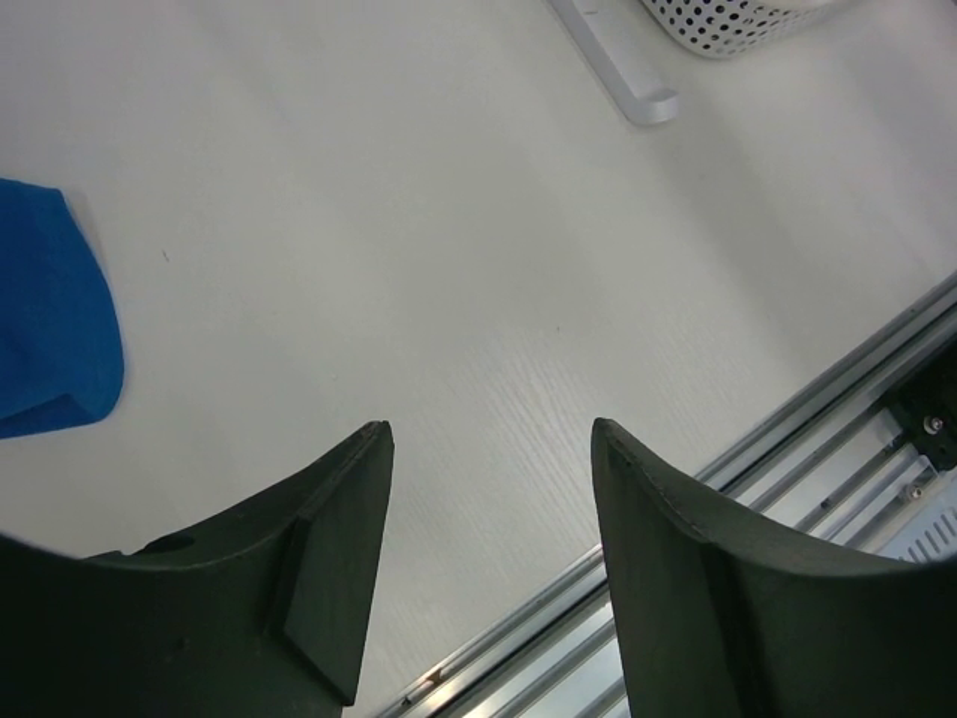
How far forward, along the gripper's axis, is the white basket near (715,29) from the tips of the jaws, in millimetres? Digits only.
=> 384
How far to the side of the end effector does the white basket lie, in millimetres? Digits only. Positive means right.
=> 166
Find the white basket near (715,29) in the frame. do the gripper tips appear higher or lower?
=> lower
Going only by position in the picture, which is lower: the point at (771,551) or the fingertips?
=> the point at (771,551)
